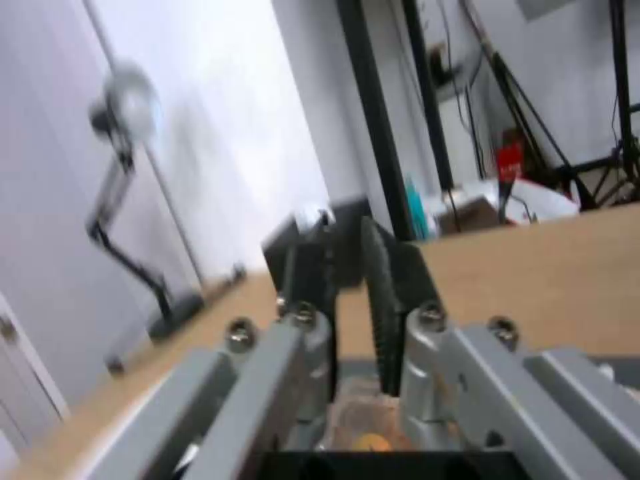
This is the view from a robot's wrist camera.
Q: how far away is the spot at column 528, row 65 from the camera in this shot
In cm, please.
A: Estimated at 229.0 cm.
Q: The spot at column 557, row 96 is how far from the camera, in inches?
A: It's about 89.7 in away.
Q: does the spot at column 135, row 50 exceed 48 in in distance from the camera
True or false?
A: False.
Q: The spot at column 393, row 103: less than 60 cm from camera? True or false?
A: False.
